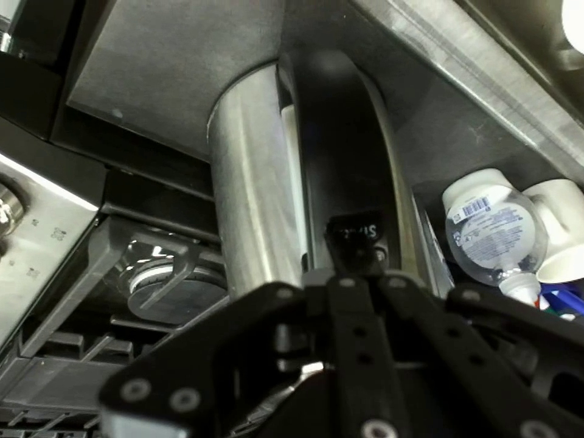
<question>How far is the point at (131, 159) from where the picture was taken (cm)? Digits only.</question>
<answer>35.8</answer>
<question>is the soap bottle located at (496, 233) more distant from the lens than the point at (9, 221)</question>
<answer>Yes.</answer>
<question>the depth at the point at (390, 27) (cm)? Digits only.</question>
<answer>31.7</answer>
